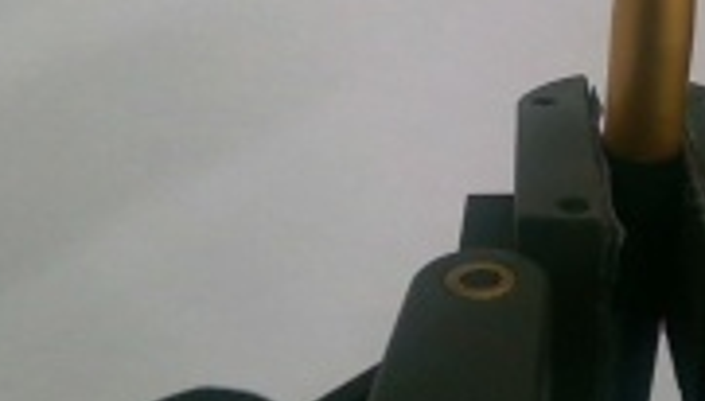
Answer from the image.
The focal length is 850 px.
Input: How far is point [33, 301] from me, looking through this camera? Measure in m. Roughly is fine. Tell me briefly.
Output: 0.18m from the camera.
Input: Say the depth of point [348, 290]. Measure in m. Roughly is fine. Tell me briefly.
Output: Approximately 0.19m.
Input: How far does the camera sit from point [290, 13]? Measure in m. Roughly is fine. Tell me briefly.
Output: Roughly 0.21m from the viewpoint.
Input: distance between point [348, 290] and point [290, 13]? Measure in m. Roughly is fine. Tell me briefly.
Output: approx 0.07m
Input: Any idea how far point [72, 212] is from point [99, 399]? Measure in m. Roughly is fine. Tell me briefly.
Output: About 0.04m, straight-line.
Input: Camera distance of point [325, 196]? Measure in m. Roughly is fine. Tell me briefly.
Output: Maybe 0.20m.
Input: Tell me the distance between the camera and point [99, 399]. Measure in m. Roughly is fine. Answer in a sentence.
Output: The depth is 0.17m.
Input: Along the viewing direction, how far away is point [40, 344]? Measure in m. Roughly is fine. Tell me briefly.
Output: 0.17m, roughly.
